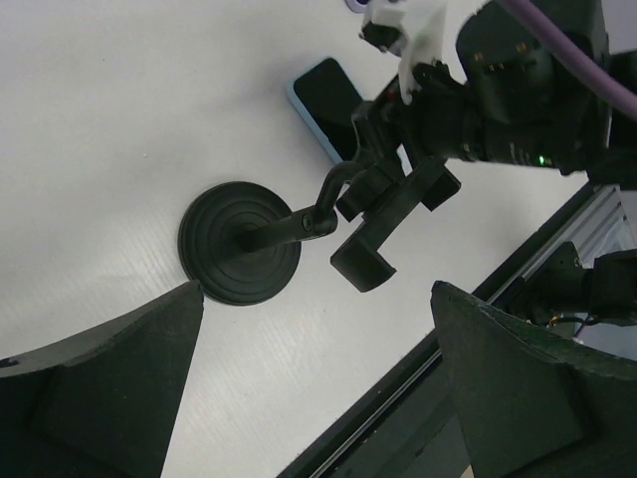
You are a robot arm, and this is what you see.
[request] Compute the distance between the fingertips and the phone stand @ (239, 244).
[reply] The phone stand @ (239, 244) is 8.2 in away.
